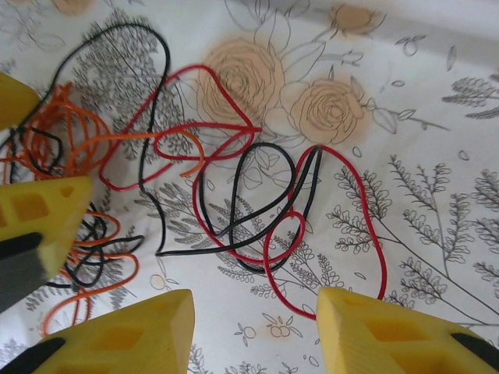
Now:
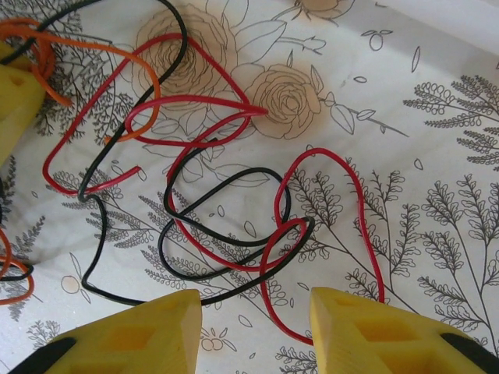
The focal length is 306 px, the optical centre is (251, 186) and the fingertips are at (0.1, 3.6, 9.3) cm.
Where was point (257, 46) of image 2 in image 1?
[301, 66]
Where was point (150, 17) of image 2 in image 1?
[209, 53]
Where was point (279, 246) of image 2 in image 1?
[334, 240]
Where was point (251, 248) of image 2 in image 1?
[309, 243]
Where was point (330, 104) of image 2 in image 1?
[371, 109]
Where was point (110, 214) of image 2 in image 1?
[186, 221]
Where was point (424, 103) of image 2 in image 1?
[464, 97]
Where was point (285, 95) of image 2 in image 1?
[329, 105]
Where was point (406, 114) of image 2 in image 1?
[446, 109]
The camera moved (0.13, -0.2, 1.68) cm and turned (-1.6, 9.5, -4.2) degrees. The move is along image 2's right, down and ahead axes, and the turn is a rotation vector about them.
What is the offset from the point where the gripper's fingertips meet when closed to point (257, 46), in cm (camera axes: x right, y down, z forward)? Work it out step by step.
In image 1: (301, 66)
Lens distortion: small
With the camera's turn undone = (301, 66) rotated by (1.6, -9.5, 4.2) degrees = (259, 60)
Disparity in y = 60 - 46 = 14 px
Pixels from centre = 60 - 186 = -126 px
Depth = (focal length * move down - pixels from centre * move ahead) / disparity = (306 * (-0.2) - (-126) * 1.68) / 14 = (-61.2 - (-211.68)) / 14 = 150.48 / 14 = 10.7 cm
Right of the camera = (x - centre x) * depth / focal length = (257 - 251) * 10.7 / 306 = 0.2 cm
Down from the camera = (y - centre y) * depth / focal length = (46 - 186) * 10.7 / 306 = -4.9 cm
Offset = (right, down, depth) - fingertips = (0.2, -4.9, 10.7) - (0.1, 3.6, 9.3) = (0.1, -8.5, 1.4) cm
Between the fingers? no
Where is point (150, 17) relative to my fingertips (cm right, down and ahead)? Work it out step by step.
In image 1: (209, 53)
Lens distortion: small
With the camera's turn undone = (209, 53) rotated by (1.6, -9.5, 4.2) degrees = (166, 33)
Disparity in x = 166 - 150 = 16 px
Pixels from centre = 166 - 251 = -85 px
Depth = (focal length * move right - pixels from centre * move ahead) / disparity = (306 * 0.13 - (-85) * 1.68) / 16 = (39.78 - (-142.8)) / 16 = 182.58 / 16 = 11.4 cm
Right of the camera = (x - centre x) * depth / focal length = (150 - 251) * 11.4 / 306 = -3.8 cm
Down from the camera = (y - centre y) * depth / focal length = (17 - 186) * 11.4 / 306 = -6.3 cm
Offset = (right, down, depth) - fingertips = (-3.8, -6.3, 11.4) - (0.1, 3.6, 9.3) = (-3.9, -9.9, 2.1) cm
Between the fingers? no
